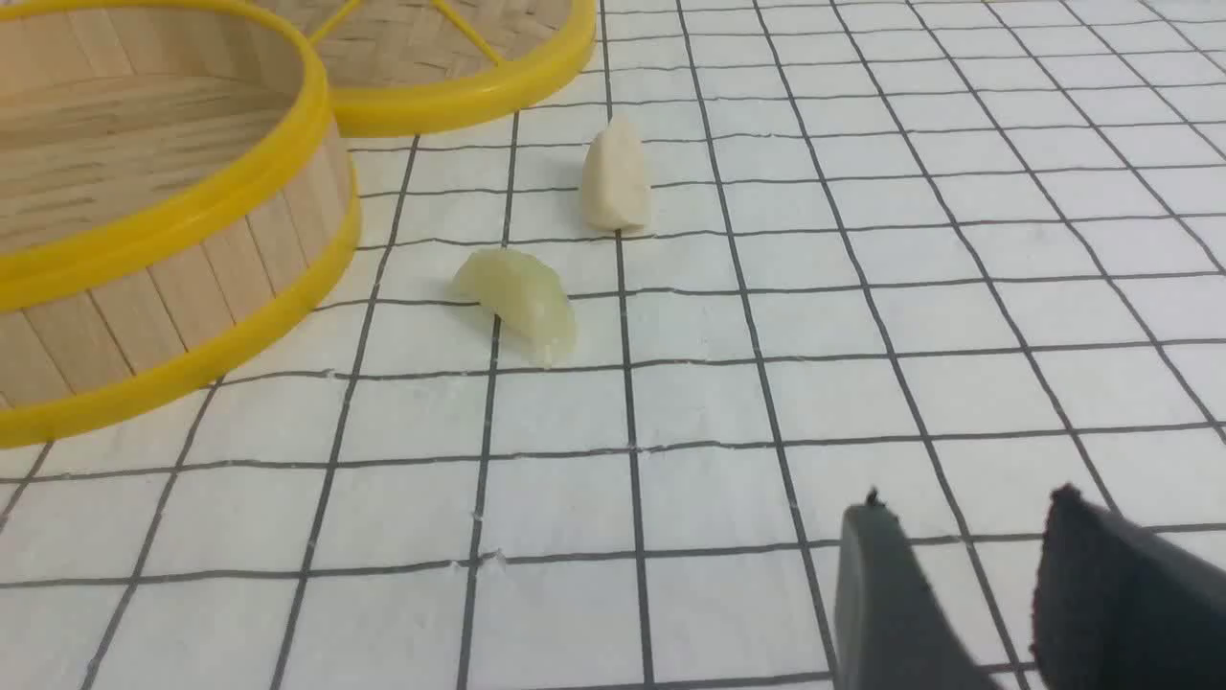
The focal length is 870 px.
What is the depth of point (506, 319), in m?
0.33
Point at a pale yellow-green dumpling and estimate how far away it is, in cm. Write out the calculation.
Location: (504, 276)
Edges: (474, 253), (574, 342)
Size in pixels = √((574 − 474)² + (342 − 253)²) = 134 px
Real size ≈ 5.1 cm
Depth = focal length × real size / size in pixels = 870 × 5.1 / 134 = 33.1 cm
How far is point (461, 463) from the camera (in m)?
0.28
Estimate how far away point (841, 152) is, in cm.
42.1
